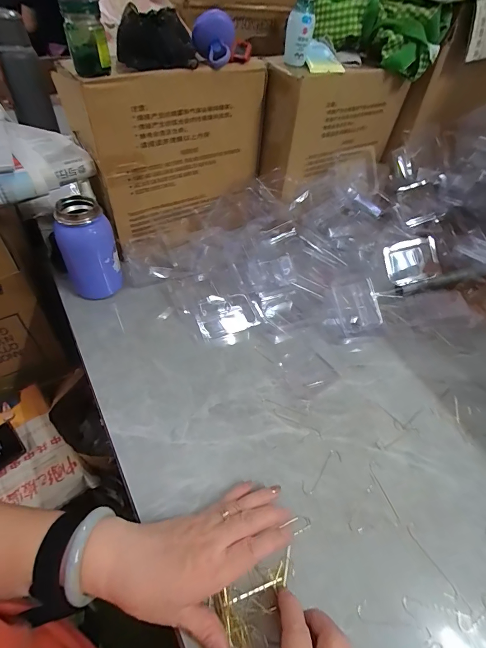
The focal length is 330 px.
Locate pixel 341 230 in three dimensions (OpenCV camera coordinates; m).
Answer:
(0.179, -0.171, 0.594)

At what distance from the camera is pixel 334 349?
0.492m

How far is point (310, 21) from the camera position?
468mm

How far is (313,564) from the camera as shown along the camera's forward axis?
31.9 cm

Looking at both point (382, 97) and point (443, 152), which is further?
point (443, 152)

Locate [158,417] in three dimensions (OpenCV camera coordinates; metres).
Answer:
(-0.103, 0.113, 0.403)

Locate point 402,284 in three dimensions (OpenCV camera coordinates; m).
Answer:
(0.278, -0.070, 0.575)

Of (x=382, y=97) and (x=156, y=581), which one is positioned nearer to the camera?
(x=156, y=581)

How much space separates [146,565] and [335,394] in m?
0.284

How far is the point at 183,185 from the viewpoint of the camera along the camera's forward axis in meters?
0.548

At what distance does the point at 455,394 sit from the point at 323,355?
186 millimetres

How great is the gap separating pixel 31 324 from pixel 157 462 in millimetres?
450

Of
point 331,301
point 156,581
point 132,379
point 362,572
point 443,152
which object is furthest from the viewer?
point 443,152

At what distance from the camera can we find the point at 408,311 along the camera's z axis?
0.548m

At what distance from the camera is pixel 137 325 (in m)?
0.497

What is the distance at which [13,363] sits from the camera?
685 mm

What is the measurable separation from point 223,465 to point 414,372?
305 mm

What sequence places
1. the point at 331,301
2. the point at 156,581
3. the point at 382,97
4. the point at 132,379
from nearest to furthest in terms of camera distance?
the point at 156,581 → the point at 132,379 → the point at 331,301 → the point at 382,97

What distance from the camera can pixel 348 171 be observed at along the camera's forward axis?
25.38 inches

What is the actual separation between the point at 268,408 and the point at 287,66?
52.3 centimetres

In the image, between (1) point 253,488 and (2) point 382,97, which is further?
(2) point 382,97

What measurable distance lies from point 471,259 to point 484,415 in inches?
12.90

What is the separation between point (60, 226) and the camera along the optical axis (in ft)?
1.378
